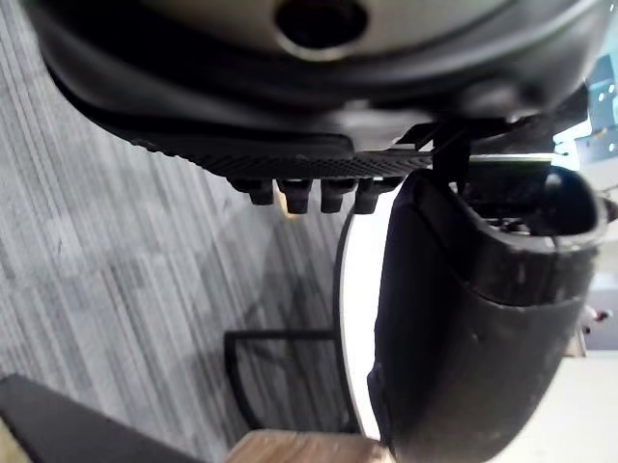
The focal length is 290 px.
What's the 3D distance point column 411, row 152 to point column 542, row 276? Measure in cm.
~3.7 centimeters
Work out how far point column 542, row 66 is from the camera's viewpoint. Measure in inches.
~1.5 inches
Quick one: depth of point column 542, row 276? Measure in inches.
~1.8 inches
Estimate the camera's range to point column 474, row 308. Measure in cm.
~4.9 centimeters
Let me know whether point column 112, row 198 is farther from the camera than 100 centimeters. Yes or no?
no
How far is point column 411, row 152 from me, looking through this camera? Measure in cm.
~6.8 centimeters
